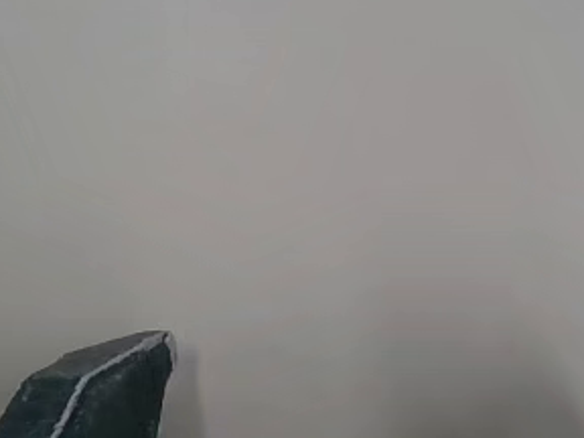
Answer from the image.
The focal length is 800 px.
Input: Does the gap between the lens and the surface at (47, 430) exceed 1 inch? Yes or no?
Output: yes
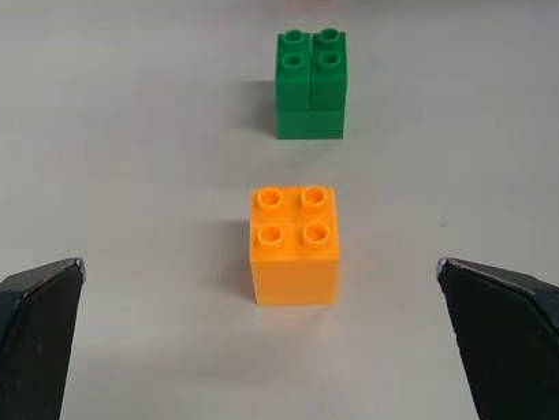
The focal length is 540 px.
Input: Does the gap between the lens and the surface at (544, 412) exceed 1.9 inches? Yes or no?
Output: yes
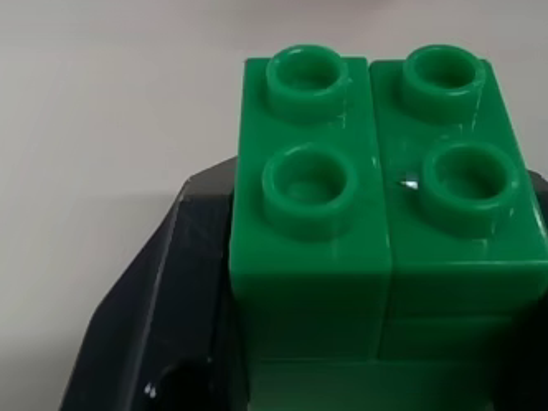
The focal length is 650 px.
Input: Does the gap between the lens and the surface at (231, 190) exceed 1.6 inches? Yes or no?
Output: yes
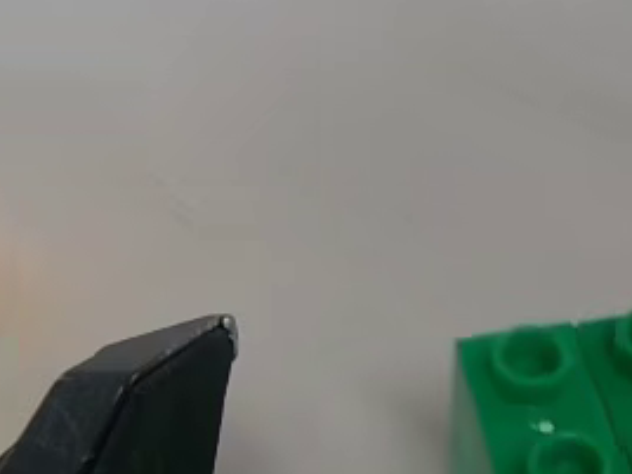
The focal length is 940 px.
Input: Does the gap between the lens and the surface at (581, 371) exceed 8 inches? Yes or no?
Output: no
